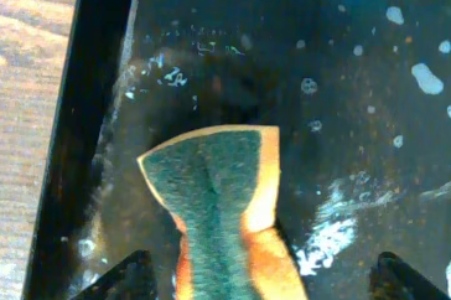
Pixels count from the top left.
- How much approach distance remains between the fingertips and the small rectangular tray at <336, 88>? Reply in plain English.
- Roughly 4.1 in ahead of the tips.
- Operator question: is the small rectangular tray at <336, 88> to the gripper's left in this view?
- no
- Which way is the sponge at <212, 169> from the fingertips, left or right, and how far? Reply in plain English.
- That's 0.7 in to the left.
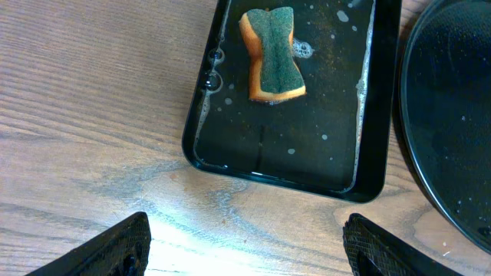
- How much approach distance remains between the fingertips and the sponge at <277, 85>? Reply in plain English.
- Roughly 6.5 in ahead of the tips.
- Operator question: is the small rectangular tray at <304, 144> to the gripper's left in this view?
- no
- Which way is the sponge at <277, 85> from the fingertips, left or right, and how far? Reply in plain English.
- That's 1.1 in to the right.
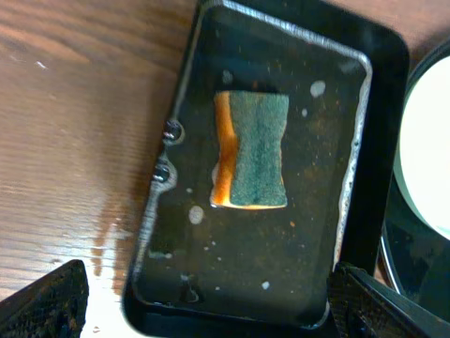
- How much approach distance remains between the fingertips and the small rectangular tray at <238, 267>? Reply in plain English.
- Roughly 4.6 in ahead of the tips.
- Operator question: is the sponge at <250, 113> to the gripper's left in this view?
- no
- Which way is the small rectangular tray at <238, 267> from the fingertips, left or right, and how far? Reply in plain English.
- That's 1.0 in to the right.
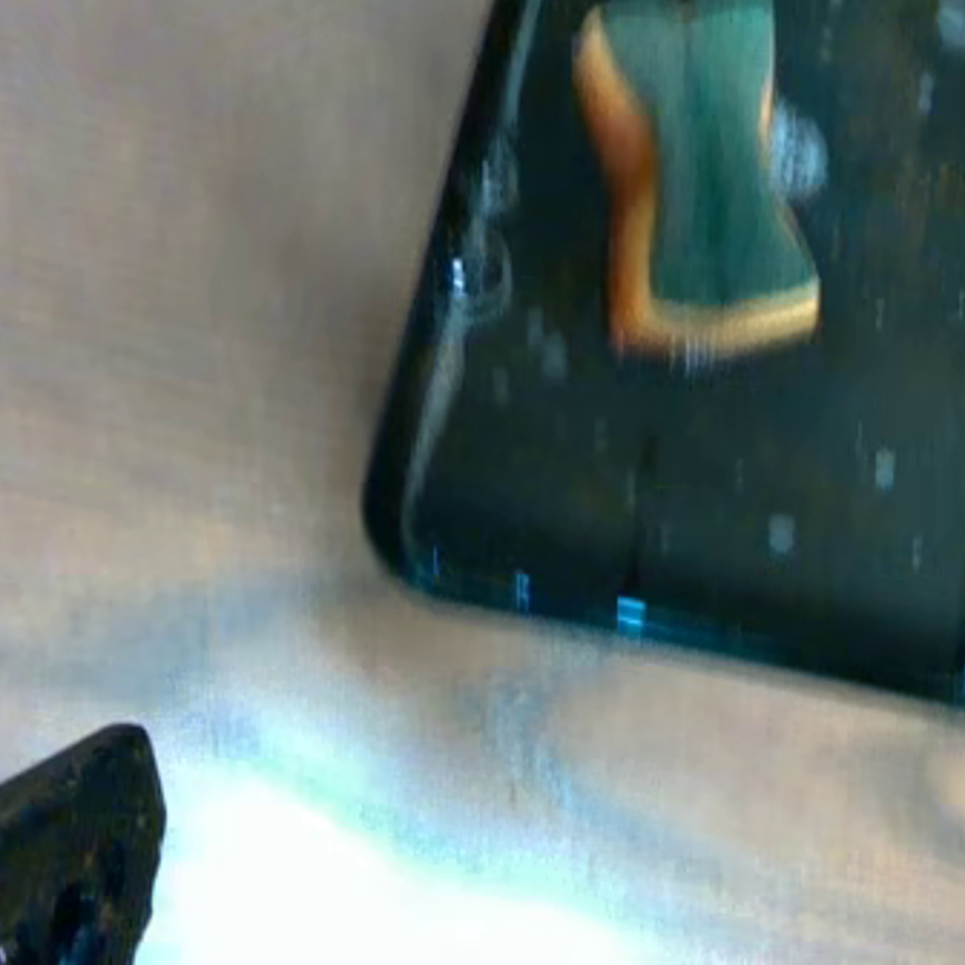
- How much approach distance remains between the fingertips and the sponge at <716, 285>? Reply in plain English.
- Roughly 6.4 in ahead of the tips.
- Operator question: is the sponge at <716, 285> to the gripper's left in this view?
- no
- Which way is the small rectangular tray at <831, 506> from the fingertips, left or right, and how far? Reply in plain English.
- That's 2.8 in to the right.
